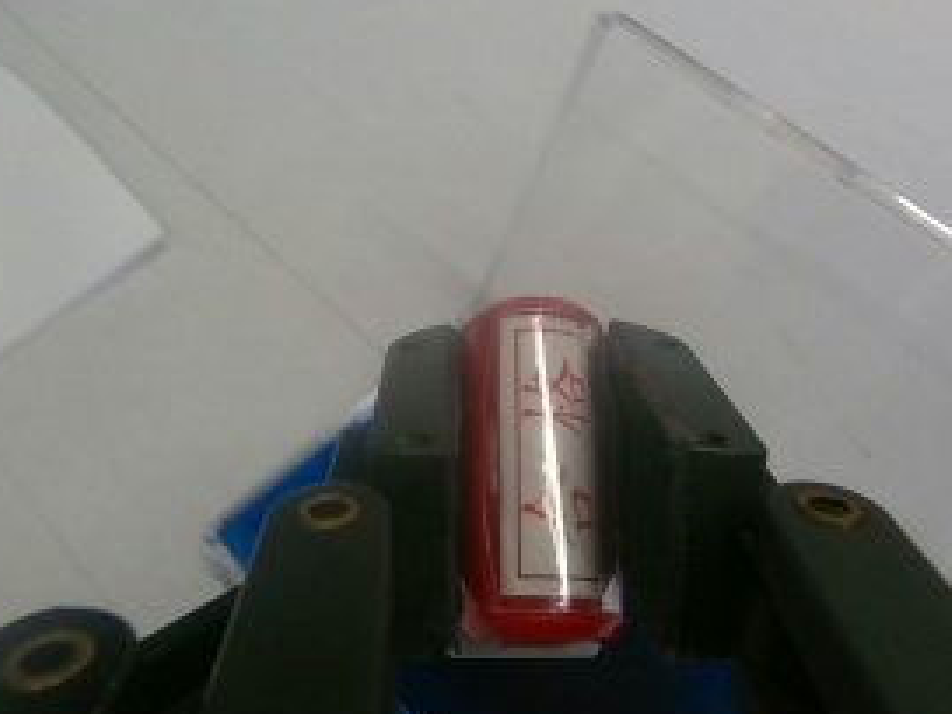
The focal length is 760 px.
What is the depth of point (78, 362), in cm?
20.9
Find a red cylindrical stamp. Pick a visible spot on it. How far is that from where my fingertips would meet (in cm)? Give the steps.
Where the fingertips would meet: pixel (524, 390), depth ≈ 11.2 cm
Red cylindrical stamp: pixel (533, 491), depth ≈ 8.5 cm
Ahead = object depth − fingertip depth = 8.5 − 11.2 = -2.7 cm
Right of the fingertips ≈ -0.1 cm
Down from the fingertips ≈ 1.0 cm
Distance = √(ahead² + right² + down²) = √((-2.7)² + (-0.1)² + 1.0²) = 2.9 cm
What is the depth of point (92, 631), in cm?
6.0
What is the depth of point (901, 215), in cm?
24.2
